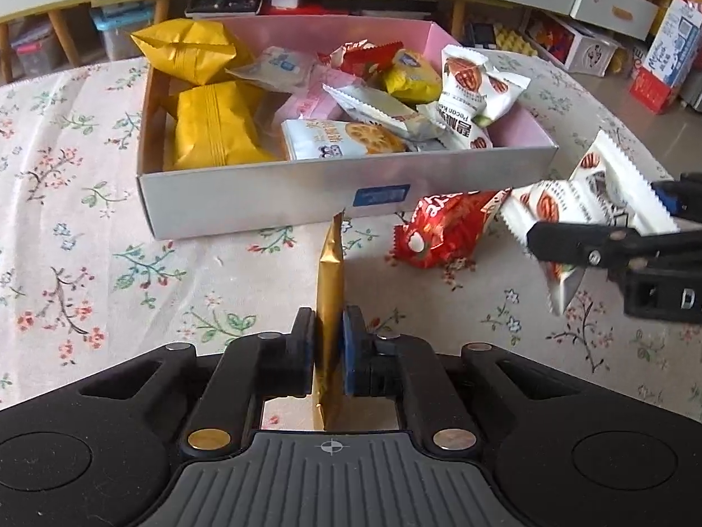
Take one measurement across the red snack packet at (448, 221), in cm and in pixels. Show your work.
Real span ≈ 3.5 cm
Opposite edges: (446, 194), (453, 262)
Span in the image = √((453 - 446)² + (262 - 194)²) = 68 px
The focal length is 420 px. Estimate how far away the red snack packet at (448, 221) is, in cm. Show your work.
Depth = focal length · real span / span in the image = 420 · 3.5 / 68 = 21.6 cm
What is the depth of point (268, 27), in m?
0.33
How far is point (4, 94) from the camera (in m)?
0.30
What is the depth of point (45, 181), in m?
0.24
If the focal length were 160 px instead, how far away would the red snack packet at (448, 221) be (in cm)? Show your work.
Depth = focal length · real span / span in the image = 160 · 3.5 / 68 = 8.2 cm
